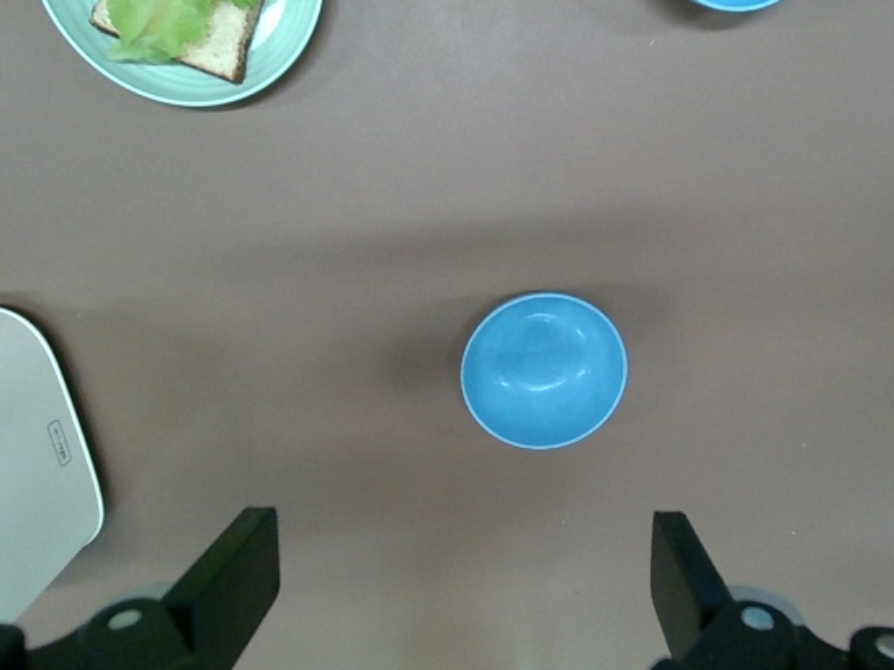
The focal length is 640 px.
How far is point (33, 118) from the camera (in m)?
0.483
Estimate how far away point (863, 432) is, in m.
0.604
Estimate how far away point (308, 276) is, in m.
0.529
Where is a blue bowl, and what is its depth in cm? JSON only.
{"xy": [545, 360], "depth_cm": 55.5}
